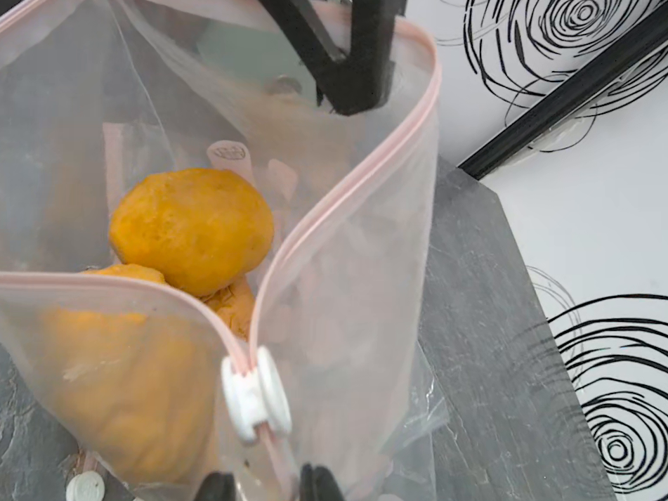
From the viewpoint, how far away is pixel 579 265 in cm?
70.5

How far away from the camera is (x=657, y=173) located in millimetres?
674

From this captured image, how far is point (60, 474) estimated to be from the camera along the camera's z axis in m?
0.215

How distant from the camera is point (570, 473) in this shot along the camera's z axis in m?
0.538

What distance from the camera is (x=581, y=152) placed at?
0.759m

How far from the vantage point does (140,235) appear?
0.597 feet

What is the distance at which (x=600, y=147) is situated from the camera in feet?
2.437

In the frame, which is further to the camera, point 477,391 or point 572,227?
point 572,227

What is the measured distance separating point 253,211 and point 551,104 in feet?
2.294

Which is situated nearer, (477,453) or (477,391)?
(477,453)

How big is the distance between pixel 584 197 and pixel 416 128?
27.50 inches

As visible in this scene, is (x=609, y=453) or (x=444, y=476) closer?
(x=444, y=476)

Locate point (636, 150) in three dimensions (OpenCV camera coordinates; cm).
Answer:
(40.5, -13.0, 70.4)

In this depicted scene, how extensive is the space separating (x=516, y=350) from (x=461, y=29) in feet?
1.317

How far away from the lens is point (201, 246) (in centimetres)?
18.9

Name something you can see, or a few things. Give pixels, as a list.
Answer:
- white slider [255,393]

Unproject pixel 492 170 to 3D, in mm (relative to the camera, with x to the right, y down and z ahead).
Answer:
(262, -130, 846)

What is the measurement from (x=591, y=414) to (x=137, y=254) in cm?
61.6
